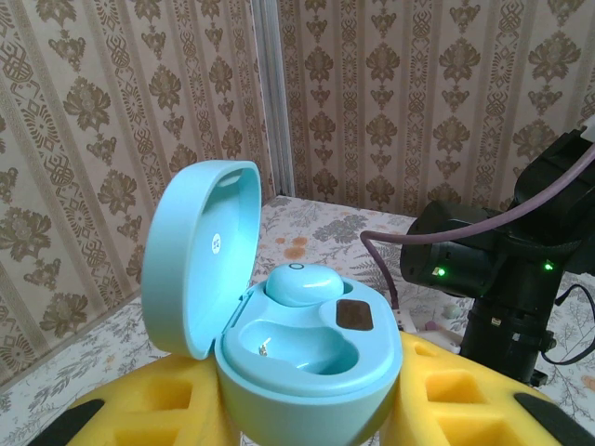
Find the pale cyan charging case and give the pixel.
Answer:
(307, 373)

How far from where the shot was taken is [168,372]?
69mm

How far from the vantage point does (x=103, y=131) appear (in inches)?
21.06

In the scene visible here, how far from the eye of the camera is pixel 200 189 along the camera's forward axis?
63 millimetres

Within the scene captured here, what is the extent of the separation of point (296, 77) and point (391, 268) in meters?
0.48

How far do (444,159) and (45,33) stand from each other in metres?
0.68

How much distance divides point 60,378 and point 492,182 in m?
0.77

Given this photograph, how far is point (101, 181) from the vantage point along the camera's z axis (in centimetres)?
54.6

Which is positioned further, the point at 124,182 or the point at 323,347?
the point at 124,182

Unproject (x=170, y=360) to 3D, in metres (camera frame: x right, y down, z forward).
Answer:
(-0.026, 0.028, 0.073)

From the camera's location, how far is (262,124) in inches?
33.91

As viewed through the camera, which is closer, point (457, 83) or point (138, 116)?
point (138, 116)

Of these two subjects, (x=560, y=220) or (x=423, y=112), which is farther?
(x=423, y=112)

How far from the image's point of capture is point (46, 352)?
0.52 metres

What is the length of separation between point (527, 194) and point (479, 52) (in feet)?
1.47

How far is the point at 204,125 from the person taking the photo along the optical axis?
704mm

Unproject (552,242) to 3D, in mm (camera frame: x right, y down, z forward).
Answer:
(187, 14, 266)

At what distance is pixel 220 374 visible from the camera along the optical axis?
2.67 inches
